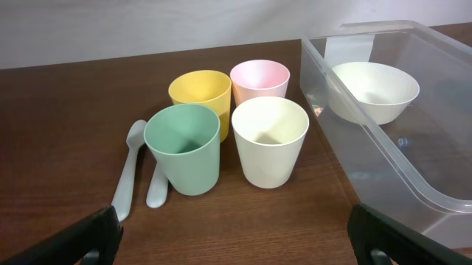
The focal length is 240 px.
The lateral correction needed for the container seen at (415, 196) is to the right.
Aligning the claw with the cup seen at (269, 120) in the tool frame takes 3.8 centimeters right and 3.7 centimeters down.
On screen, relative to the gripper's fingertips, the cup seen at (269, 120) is higher.
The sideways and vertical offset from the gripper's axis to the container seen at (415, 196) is 12.5 centimeters right and 3.9 centimeters down.
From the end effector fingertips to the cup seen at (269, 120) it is 19.3 centimeters.
